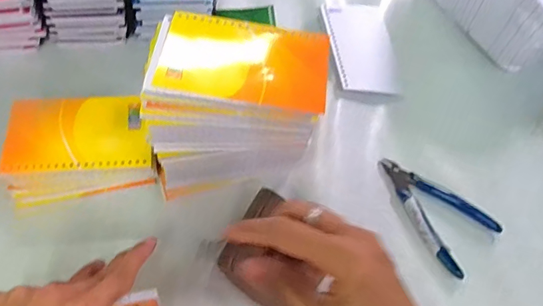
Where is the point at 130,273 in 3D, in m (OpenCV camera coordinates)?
(-0.101, 0.085, 0.307)

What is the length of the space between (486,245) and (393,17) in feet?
1.043

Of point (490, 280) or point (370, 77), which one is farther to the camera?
point (370, 77)

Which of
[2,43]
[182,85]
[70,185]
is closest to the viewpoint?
[182,85]

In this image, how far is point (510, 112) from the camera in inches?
20.94

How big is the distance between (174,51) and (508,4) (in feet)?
1.258

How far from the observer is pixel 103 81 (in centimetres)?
47.9

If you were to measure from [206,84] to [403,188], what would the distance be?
23.9cm

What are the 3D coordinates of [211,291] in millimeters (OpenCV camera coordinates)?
(-54, 121, 388)

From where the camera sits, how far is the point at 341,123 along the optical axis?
496 mm

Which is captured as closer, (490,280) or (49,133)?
(49,133)

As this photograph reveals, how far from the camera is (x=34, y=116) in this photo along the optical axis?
38.0 cm

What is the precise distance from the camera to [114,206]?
406 millimetres

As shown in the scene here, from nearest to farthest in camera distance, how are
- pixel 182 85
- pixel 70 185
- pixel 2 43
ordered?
pixel 182 85 → pixel 70 185 → pixel 2 43

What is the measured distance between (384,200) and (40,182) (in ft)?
1.064

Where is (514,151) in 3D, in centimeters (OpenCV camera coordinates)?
(25.6, -0.3, 50.1)

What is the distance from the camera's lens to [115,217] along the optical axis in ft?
1.323

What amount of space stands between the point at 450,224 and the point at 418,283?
6.6 cm

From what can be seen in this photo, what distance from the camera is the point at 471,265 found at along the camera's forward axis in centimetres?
42.8

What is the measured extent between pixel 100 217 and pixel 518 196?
1.346ft

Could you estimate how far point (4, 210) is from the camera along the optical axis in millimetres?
392

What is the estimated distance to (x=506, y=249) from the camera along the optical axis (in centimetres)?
44.1

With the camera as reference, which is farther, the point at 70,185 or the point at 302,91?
the point at 70,185
